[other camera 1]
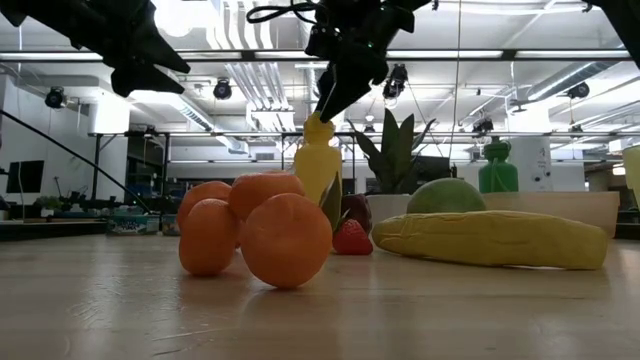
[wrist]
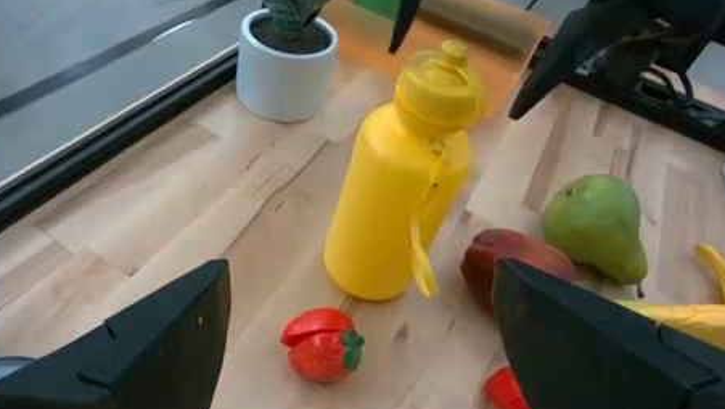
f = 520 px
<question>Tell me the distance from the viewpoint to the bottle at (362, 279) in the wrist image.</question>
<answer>Its depth is about 36.9 centimetres.</answer>
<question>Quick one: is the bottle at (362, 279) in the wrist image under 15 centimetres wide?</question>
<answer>yes</answer>
